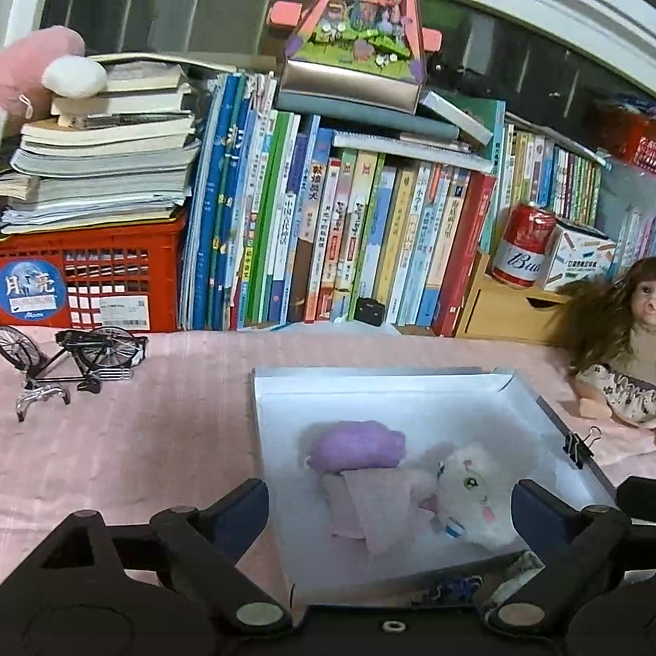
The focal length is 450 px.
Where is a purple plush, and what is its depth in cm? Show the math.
Position in the image: (354, 444)
Edges: (310, 449), (405, 441)
Apparent span = sqrt((405 - 310)^2 + (449 - 441)^2) = 95 px
Actual span: about 7.3 cm
Depth = focal length * actual span / apparent span = 450 * 7.3 / 95 = 34.6 cm
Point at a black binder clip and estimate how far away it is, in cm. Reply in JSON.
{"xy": [576, 449], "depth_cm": 41.2}
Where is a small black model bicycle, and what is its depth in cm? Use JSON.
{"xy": [104, 352], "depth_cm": 39.5}
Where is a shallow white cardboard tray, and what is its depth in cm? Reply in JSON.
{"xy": [444, 411], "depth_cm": 46.4}
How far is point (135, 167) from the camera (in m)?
0.345
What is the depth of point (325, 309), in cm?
58.3
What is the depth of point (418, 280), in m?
0.604
